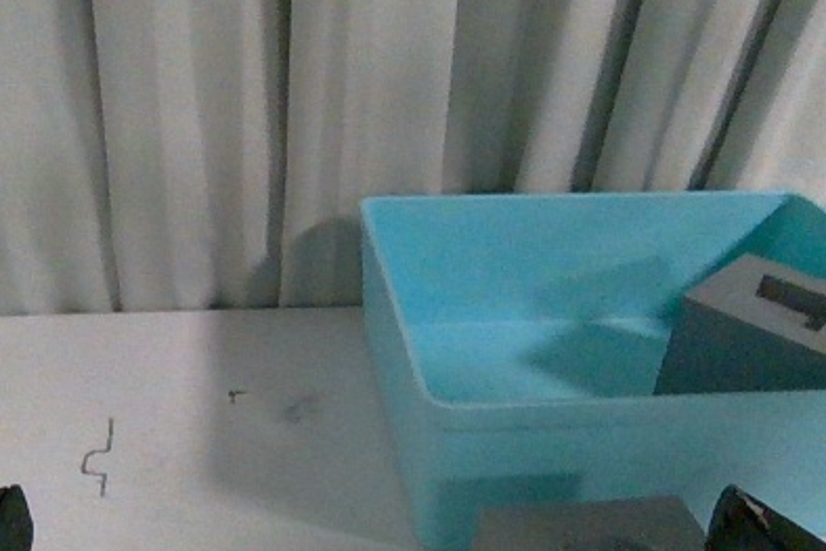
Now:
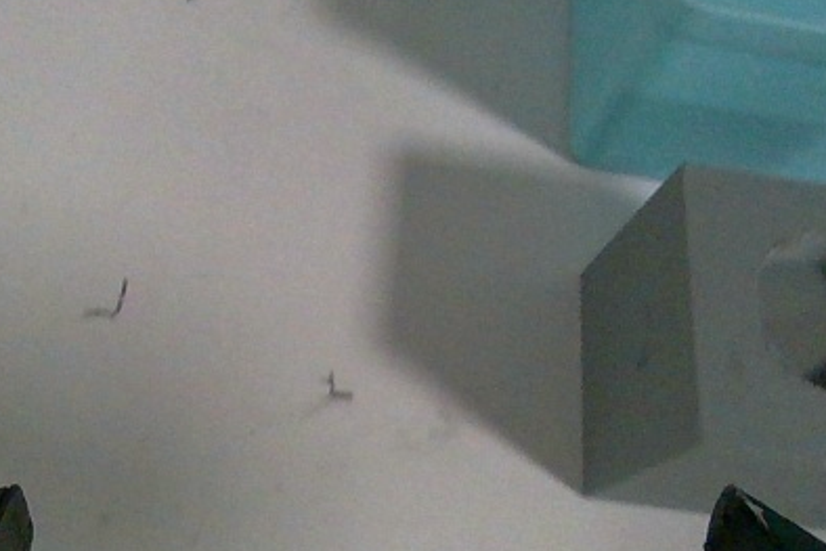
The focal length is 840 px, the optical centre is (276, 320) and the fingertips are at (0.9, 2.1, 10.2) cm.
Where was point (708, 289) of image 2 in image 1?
out of view
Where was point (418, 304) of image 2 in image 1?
out of view
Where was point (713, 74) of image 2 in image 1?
[482, 451]
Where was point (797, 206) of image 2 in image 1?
[566, 518]
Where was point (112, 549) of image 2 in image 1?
out of view
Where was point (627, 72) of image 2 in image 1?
[429, 467]
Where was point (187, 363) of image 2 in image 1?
out of view
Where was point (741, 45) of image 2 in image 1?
[487, 426]
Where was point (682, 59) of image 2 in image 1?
[456, 446]
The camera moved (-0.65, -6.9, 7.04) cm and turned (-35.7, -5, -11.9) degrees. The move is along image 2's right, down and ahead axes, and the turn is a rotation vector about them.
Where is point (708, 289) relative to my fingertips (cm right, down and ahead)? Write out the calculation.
In image 1: out of view, so can't triangulate
Depth ≈ 23.6 cm
Right of the camera = (x − centre x) × depth ÷ focal length = (708 − 276) × 23.6 ÷ 840 = 12.1 cm
Down from the camera = (y − centre y) × depth ÷ focal length = (289 − 320) × 23.6 ÷ 840 = -0.9 cm
From the fingertips = (right, down, depth) − fingertips = (12.1, -0.9, 23.6) − (0.9, 2.1, 10.2) = (11.2, -3.0, 13.4) cm
Between the fingers? no
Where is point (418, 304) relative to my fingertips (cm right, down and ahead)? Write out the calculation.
In image 1: out of view, so can't triangulate
Depth ≈ 32.0 cm
Right of the camera = (x − centre x) × depth ÷ focal length = (418 − 276) × 32.0 ÷ 840 = 5.4 cm
Down from the camera = (y − centre y) × depth ÷ focal length = (304 − 320) × 32.0 ÷ 840 = -0.6 cm
From the fingertips = (right, down, depth) − fingertips = (5.4, -0.6, 32.0) − (0.9, 2.1, 10.2) = (4.5, -2.7, 21.8) cm
Between the fingers? no
